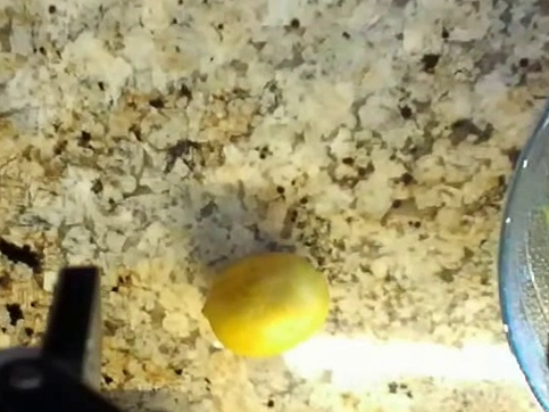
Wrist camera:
Question: How far from the camera would you say point (297, 264) is? Reply in plain English.
Answer: Along the camera's viewing axis, point (297, 264) is 0.455 meters out.

Question: Give me the range from the camera to point (266, 364). Reply in plain English.
Answer: Point (266, 364) sits 0.517 meters from the camera.

Question: depth of point (155, 252)
Reply in plain English.
Answer: By my estimate, point (155, 252) is 0.494 meters from the camera.

Question: So how far is point (250, 393) from point (297, 264)? Reply in plain English.
Answer: Straight-line distance, point (250, 393) to point (297, 264): 0.114 meters.

